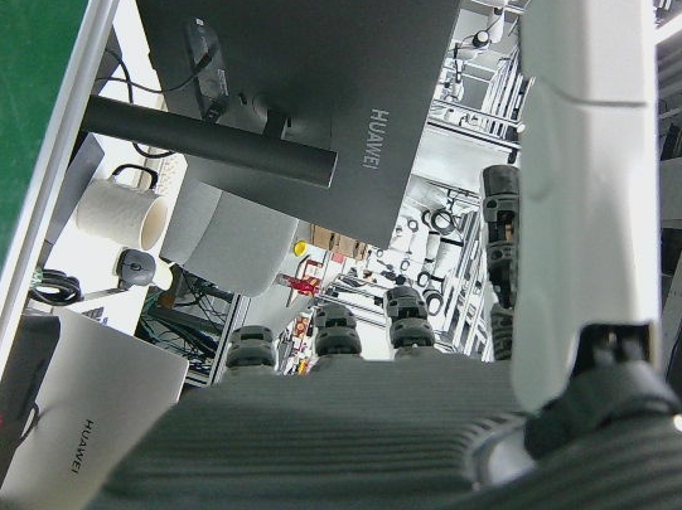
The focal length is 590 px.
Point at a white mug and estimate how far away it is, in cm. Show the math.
Pixel: (127, 214)
Edge pixels: (87, 189), (167, 218)
Size in pixels = √((167 − 87)² + (218 − 189)²) = 85 px
Actual size ≈ 11.7 cm
Depth = focal length × actual size / size in pixels = 590 × 11.7 / 85 = 81.2 cm
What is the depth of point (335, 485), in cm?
10.8
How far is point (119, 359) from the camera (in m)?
0.756
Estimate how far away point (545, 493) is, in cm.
7.3
